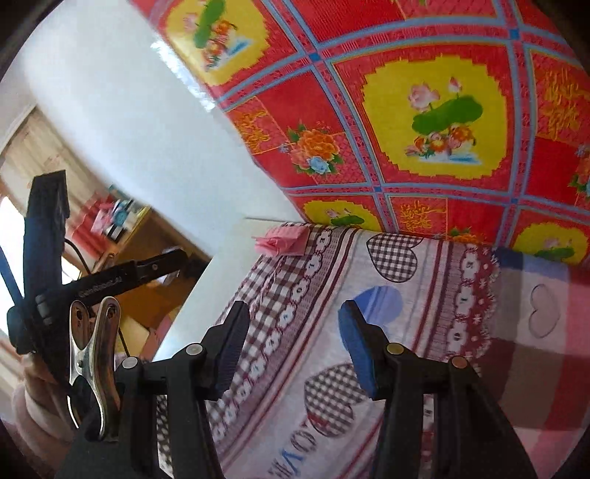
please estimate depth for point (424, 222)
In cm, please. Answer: Roughly 22.2 centimetres from the viewpoint.
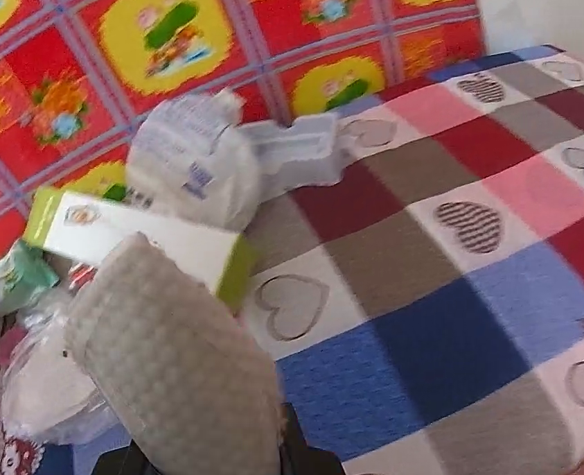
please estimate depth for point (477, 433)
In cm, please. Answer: Roughly 18.8 centimetres from the viewpoint.
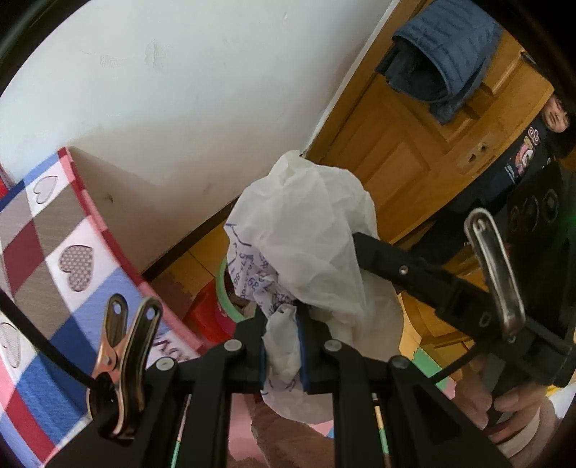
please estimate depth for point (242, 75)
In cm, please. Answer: Roughly 43.1 centimetres from the viewpoint.
